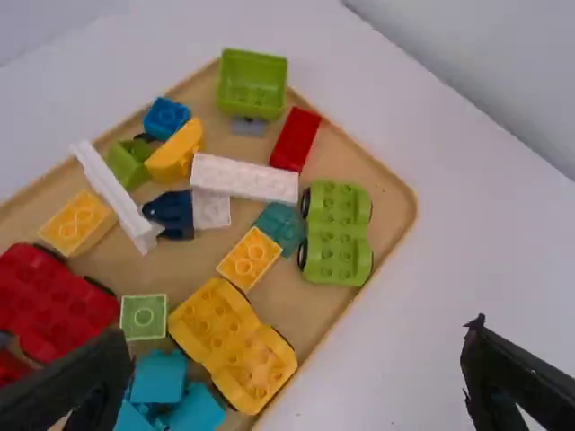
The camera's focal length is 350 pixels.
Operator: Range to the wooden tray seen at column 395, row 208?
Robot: About 35.3 centimetres
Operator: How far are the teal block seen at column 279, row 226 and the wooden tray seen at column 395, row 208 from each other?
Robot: About 12.3 centimetres
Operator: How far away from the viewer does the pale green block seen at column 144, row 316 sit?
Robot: About 25.9 centimetres
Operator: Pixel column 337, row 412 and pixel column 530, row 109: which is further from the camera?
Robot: Pixel column 530, row 109
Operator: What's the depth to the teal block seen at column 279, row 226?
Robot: About 31.2 centimetres
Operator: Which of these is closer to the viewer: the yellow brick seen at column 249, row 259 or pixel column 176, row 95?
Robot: The yellow brick seen at column 249, row 259
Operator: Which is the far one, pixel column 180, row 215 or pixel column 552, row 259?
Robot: Pixel column 552, row 259
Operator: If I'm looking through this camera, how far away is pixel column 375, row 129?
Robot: About 38.9 centimetres
